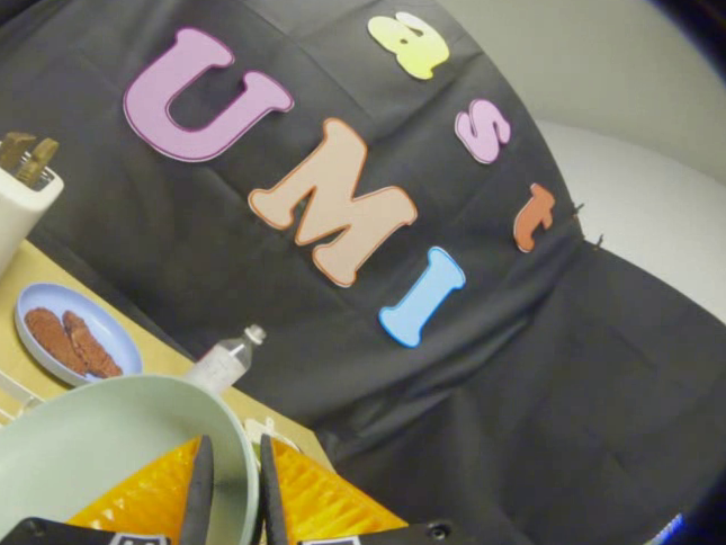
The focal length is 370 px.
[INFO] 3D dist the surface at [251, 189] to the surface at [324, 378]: 0.565 m
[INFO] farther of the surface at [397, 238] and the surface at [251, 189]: the surface at [397, 238]
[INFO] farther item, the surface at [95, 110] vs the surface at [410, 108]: the surface at [410, 108]
